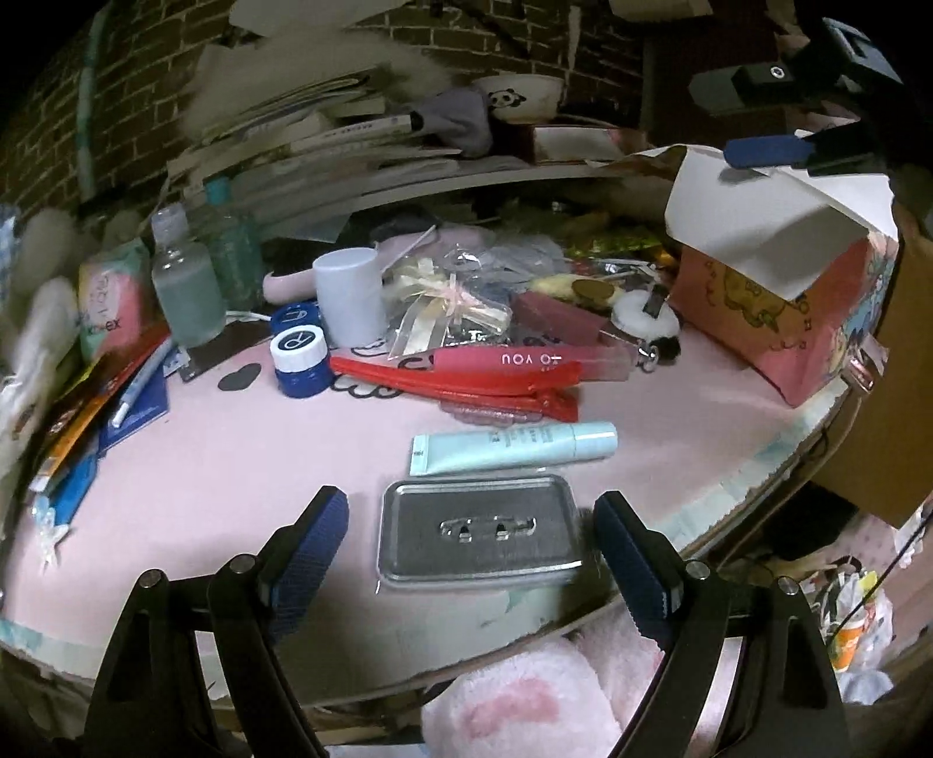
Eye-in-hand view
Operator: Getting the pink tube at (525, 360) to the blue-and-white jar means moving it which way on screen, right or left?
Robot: left
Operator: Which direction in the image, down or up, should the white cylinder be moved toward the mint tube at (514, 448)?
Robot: down
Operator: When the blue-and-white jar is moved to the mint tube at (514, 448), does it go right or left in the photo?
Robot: right
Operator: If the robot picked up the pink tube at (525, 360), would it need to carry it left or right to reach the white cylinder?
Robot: left
